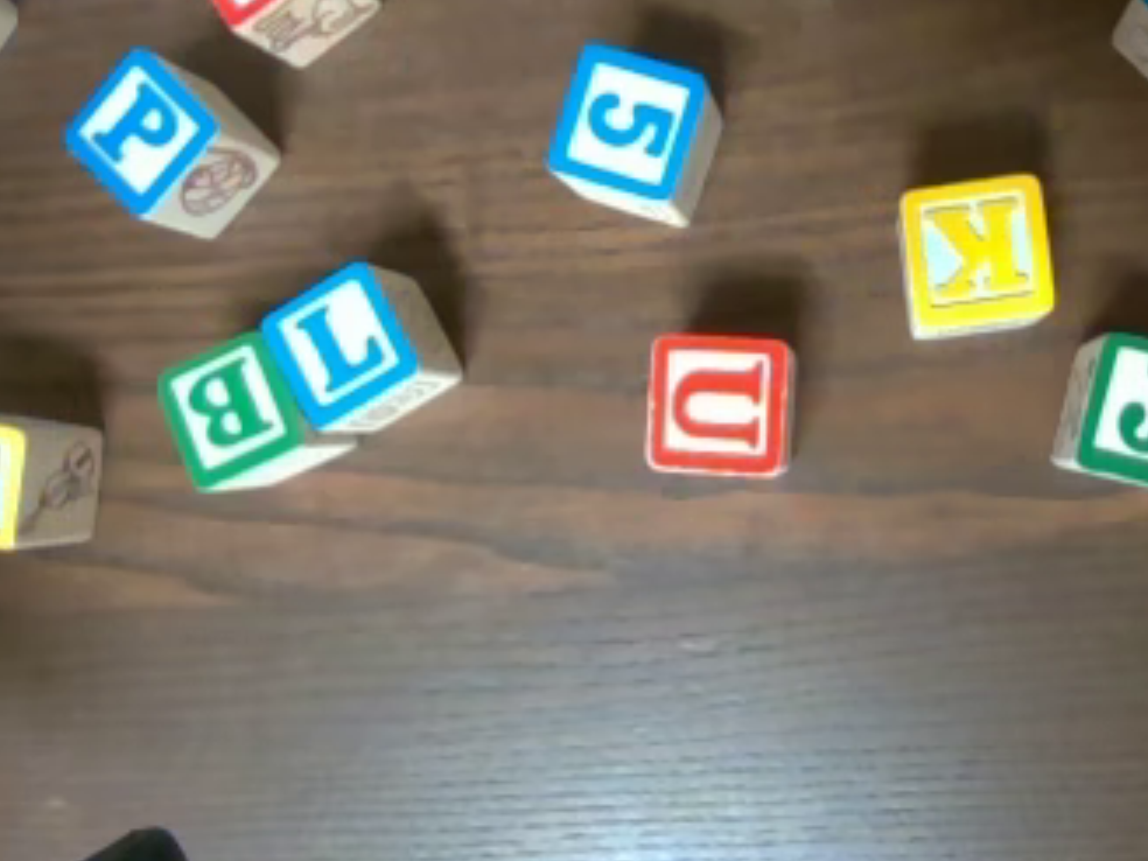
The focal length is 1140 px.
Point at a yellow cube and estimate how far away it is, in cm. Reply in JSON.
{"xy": [974, 222], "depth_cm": 24.4}
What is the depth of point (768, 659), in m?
0.283
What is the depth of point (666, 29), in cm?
28.1
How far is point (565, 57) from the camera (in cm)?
28.5
